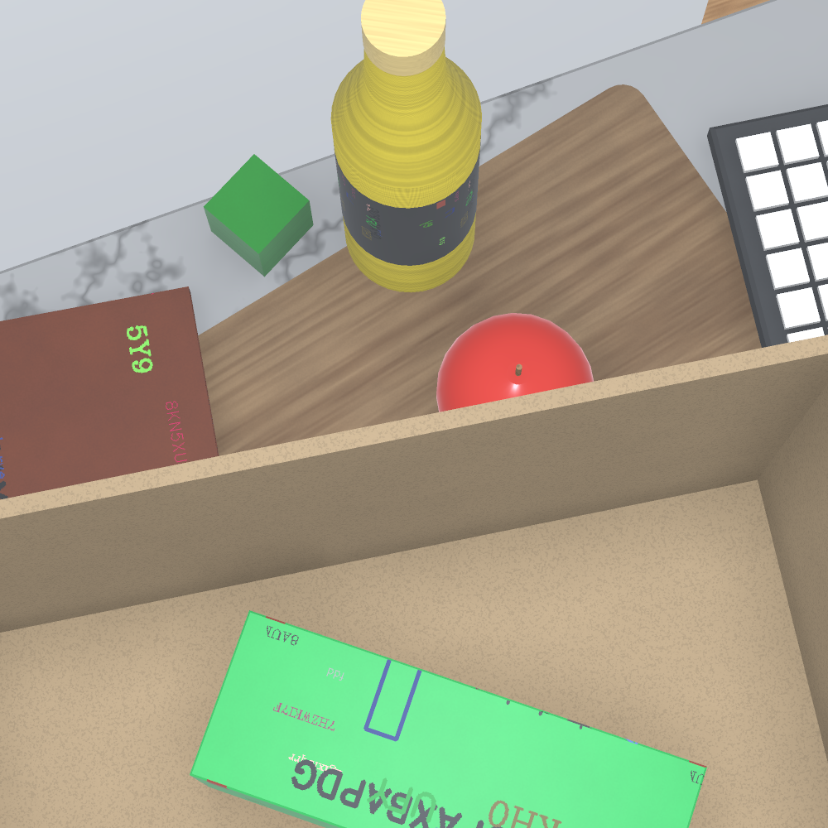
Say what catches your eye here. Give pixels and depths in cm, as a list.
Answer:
- cube (259, 214): 92.3 cm

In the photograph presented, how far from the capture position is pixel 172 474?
704mm

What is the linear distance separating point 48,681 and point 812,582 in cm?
33.1

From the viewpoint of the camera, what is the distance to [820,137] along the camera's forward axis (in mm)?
948

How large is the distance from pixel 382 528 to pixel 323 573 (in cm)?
6.9

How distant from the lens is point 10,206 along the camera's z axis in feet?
5.185

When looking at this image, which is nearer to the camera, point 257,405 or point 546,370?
point 546,370

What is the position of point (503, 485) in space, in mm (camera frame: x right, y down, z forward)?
(36, 28, 820)

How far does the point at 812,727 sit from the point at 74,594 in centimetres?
32.1

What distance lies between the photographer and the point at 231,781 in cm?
82.0

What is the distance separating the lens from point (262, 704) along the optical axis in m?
0.827

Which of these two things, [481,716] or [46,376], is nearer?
[481,716]

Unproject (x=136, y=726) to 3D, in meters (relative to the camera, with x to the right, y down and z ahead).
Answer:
(-0.121, 0.136, 0.899)

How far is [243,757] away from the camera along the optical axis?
0.823 meters

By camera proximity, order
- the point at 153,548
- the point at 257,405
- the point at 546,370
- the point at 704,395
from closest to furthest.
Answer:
the point at 704,395 < the point at 153,548 < the point at 546,370 < the point at 257,405

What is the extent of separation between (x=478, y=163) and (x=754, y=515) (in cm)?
20.5

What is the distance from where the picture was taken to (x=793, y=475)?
2.782ft

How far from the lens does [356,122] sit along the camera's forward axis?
79.8 cm
